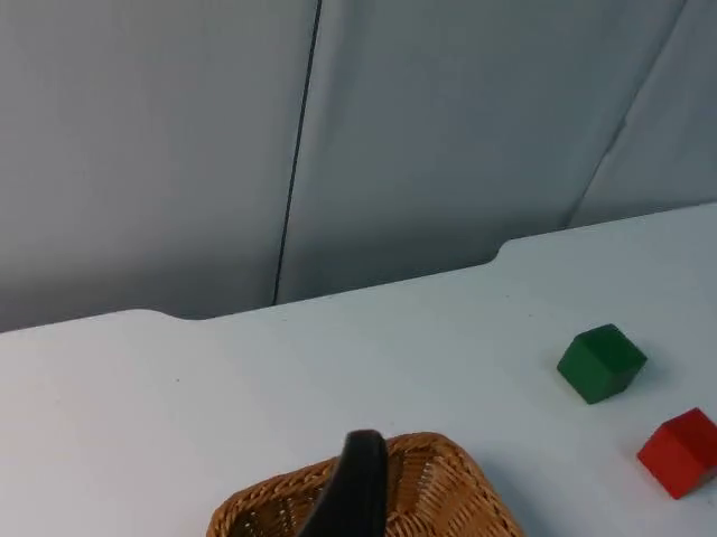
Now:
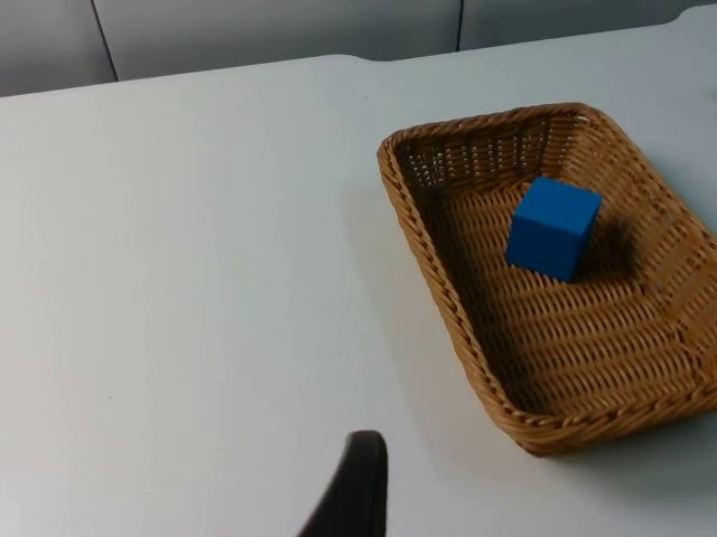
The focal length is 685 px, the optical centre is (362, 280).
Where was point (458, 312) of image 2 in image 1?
out of view
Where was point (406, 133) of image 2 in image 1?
[241, 503]
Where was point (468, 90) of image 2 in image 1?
[301, 365]
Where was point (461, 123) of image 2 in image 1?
[306, 477]
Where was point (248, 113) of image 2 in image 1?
[23, 418]
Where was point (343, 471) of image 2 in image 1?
on the gripper
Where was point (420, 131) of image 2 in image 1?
[259, 496]
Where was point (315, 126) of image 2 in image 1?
[116, 436]
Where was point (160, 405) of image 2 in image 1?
out of view
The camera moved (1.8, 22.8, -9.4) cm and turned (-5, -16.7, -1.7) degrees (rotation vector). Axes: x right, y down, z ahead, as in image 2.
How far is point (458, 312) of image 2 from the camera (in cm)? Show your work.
In image 1: out of view, so can't triangulate
Depth ≈ 43.9 cm
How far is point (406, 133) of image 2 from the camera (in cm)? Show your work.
In image 1: (241, 503)
Lens distortion: small
With the camera's turn undone = (241, 503) rotated by (5, 16.7, 1.7) degrees = (437, 436)
Parallax in y = 436 - 133 = 303 px
Pixels from centre = 436 - 280 = 156 px
Depth = (focal length · move down - pixels from centre · move ahead) / parallax = (685 · 22.8 - 156 · (-9.4)) / 303 = (15618 - (-1466.4)) / 303 = 17084.4 / 303 = 56.4 cm
